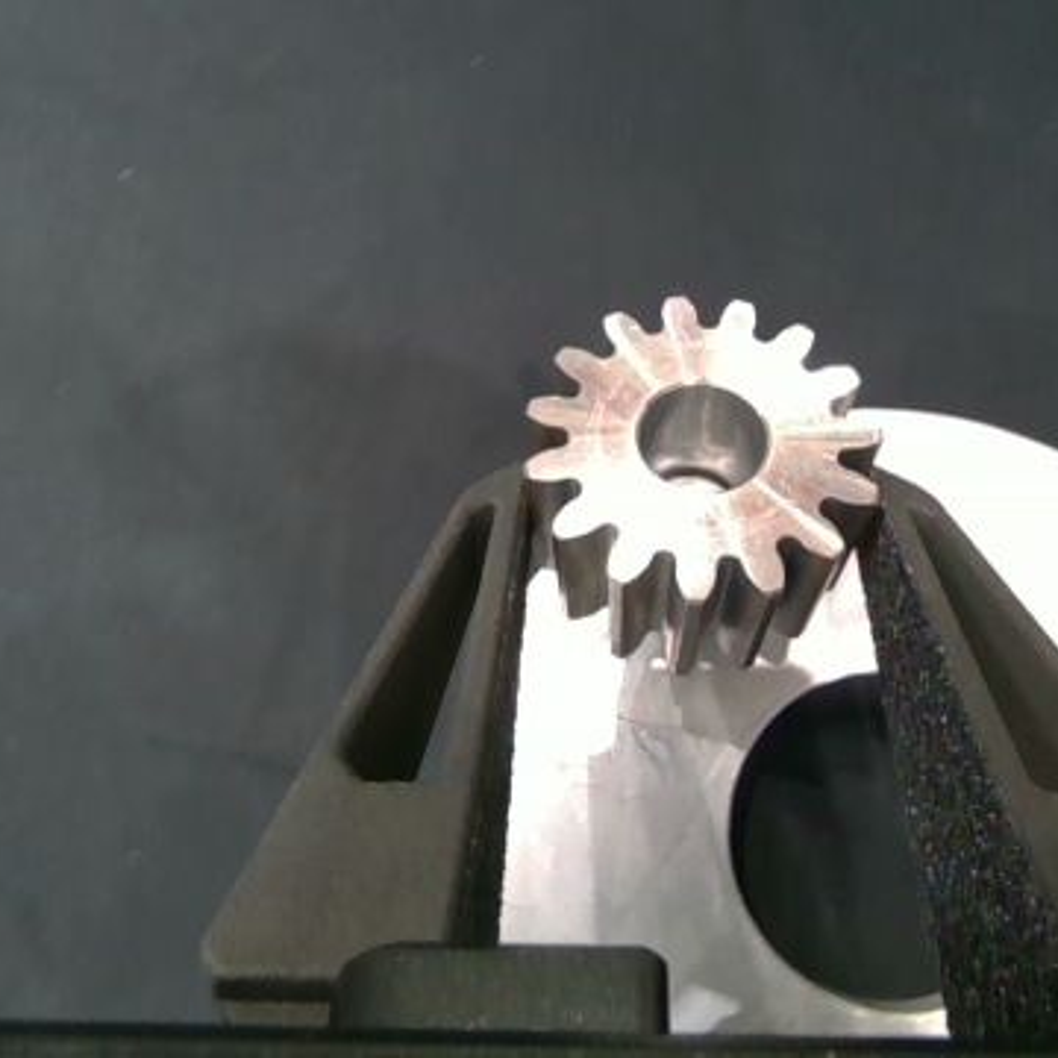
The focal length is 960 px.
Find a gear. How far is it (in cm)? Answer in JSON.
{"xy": [706, 495], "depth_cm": 10.8}
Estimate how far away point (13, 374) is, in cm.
17.4
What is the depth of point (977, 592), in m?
0.099
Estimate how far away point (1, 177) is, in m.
0.184
